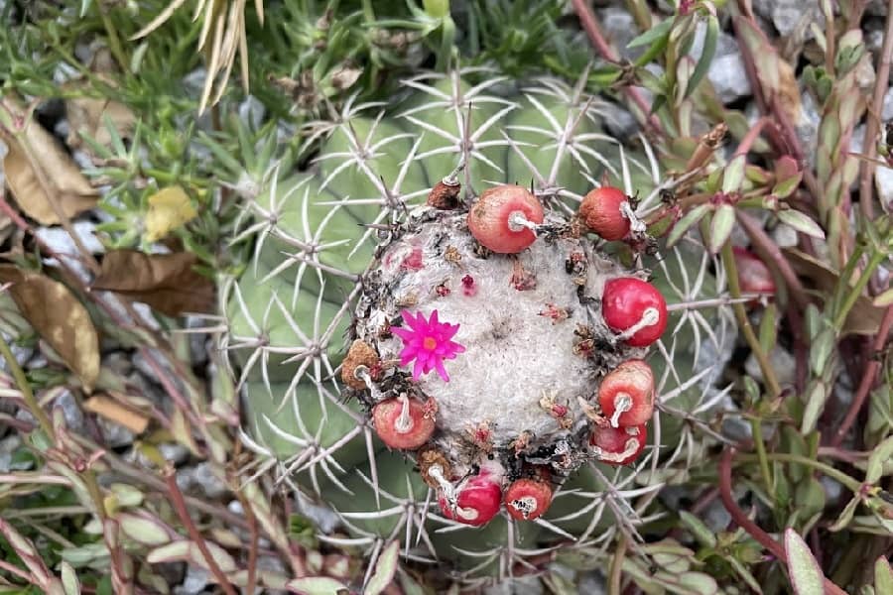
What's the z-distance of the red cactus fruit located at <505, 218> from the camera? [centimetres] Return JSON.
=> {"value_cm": 29.2}
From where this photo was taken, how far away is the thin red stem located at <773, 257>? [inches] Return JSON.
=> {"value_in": 14.8}
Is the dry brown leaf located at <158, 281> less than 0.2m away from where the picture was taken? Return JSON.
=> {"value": false}
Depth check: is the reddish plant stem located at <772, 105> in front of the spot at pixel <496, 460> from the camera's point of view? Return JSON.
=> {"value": false}
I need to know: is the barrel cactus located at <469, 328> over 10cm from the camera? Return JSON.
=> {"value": true}
